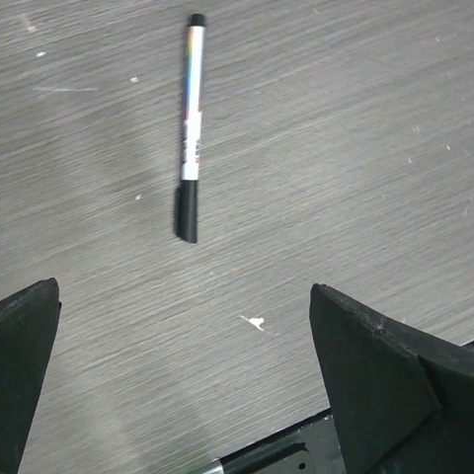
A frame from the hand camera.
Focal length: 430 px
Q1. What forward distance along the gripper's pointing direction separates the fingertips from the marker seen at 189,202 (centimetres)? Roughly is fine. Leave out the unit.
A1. 12

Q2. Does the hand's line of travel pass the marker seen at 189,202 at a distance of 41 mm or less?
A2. No

